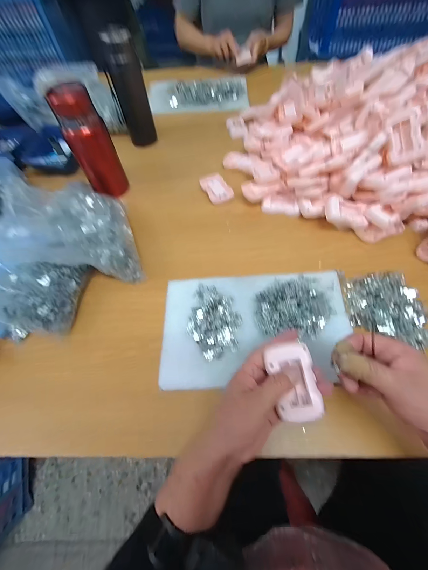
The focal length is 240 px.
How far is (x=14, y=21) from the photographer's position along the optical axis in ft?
5.300

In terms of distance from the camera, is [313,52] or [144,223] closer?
[144,223]

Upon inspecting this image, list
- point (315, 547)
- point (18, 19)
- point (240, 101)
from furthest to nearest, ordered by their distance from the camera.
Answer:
1. point (18, 19)
2. point (240, 101)
3. point (315, 547)

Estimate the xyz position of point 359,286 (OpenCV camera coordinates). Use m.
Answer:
(0.259, 0.003, 0.420)

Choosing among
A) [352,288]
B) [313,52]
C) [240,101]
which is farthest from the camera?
[313,52]

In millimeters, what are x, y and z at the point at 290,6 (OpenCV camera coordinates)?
(311, -1128, 958)

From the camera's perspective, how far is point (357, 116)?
0.507 meters

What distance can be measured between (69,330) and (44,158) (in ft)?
1.761

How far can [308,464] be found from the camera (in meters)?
0.914

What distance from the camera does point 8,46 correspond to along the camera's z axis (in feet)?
5.725

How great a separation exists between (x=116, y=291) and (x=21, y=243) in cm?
16.7

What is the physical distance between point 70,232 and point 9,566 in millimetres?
1278

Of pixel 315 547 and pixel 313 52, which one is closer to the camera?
pixel 315 547

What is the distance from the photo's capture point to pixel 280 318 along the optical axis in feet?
1.225

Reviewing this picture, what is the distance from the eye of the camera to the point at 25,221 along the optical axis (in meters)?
0.407

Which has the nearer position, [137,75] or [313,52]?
[137,75]

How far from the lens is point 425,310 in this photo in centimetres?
39.3

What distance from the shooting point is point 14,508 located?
0.859 meters

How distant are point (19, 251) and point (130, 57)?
1.653 feet

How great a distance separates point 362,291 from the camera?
413mm

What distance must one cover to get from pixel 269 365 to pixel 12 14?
8.908ft

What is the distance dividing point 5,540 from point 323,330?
132.9 centimetres

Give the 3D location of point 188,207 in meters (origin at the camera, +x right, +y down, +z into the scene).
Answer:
(-0.064, -0.192, 0.585)
